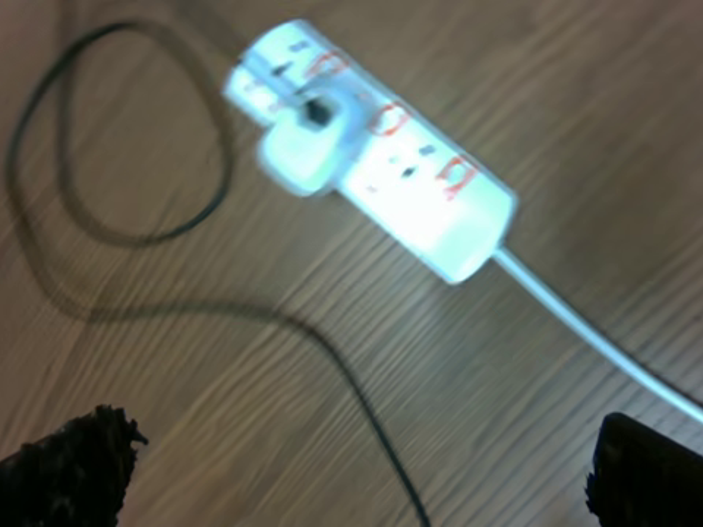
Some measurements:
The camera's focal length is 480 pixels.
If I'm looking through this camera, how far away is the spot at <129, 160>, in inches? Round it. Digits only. 15
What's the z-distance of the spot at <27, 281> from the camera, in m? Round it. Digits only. 0.41
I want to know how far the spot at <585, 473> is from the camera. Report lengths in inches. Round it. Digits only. 12
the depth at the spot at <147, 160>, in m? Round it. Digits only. 0.37
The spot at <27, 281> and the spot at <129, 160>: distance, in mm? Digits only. 147
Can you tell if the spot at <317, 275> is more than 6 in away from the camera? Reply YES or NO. YES.
